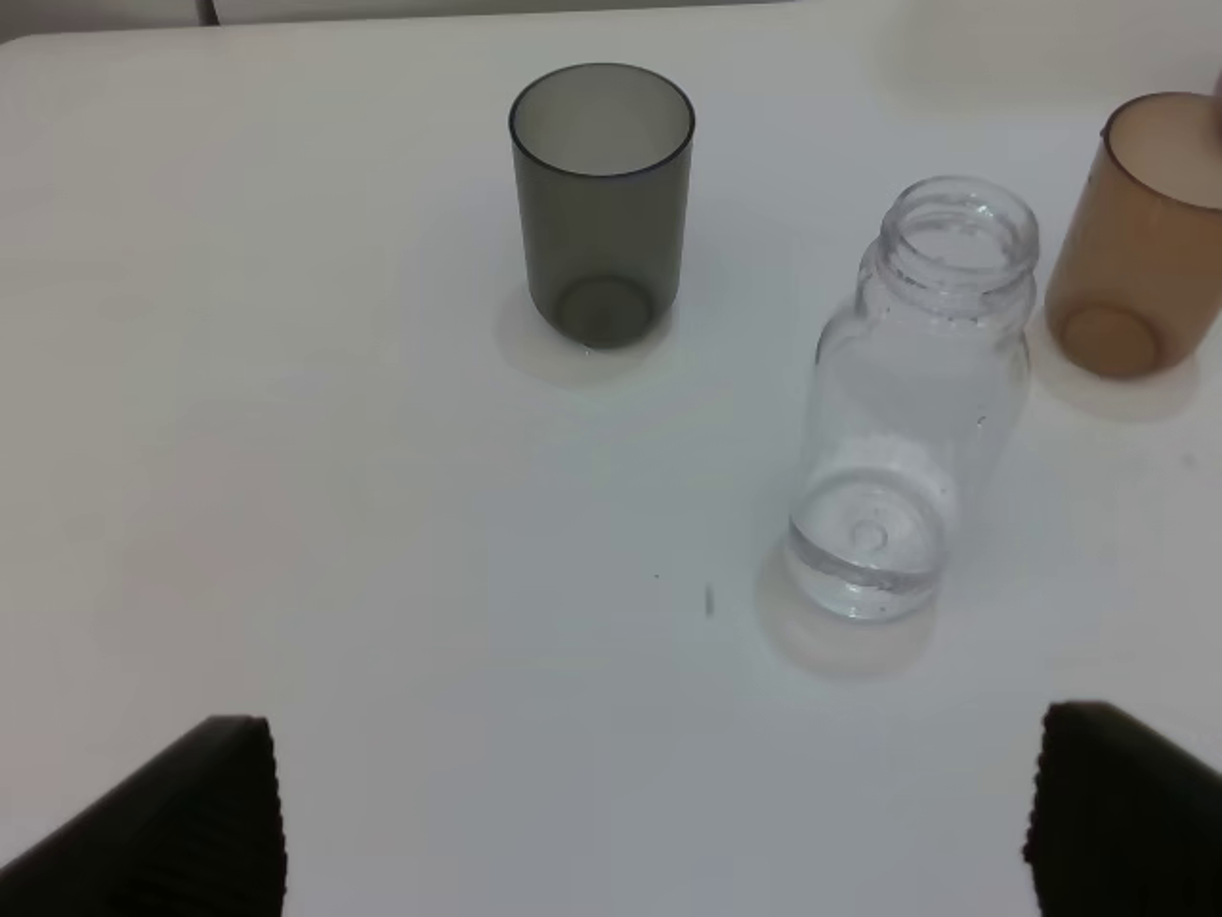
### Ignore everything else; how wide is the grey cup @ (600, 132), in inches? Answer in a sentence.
The span of the grey cup @ (600, 132) from edge to edge is 2.4 inches.

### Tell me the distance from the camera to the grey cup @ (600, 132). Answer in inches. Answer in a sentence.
Relative to the camera, the grey cup @ (600, 132) sits at a depth of 18.2 inches.

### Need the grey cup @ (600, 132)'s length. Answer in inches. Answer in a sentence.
The estimate for the length of the grey cup @ (600, 132) is 4.3 inches.

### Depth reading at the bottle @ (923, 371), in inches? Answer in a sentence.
Seen from the camera, the bottle @ (923, 371) lies at a depth of 12.7 inches.

